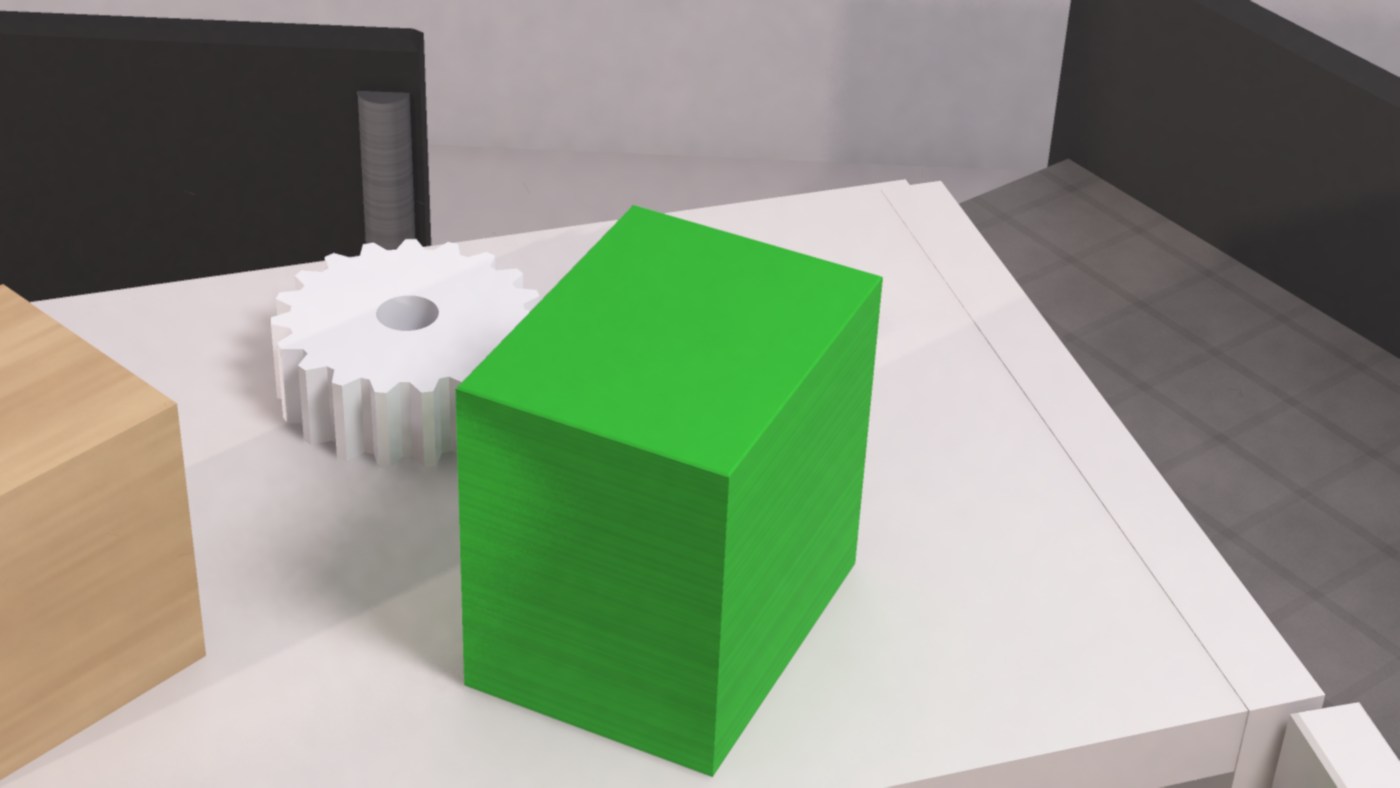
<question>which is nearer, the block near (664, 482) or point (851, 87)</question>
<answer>block near (664, 482)</answer>
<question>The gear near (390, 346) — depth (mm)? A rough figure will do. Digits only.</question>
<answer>493</answer>
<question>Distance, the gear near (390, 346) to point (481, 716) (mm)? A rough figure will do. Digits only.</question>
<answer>92</answer>
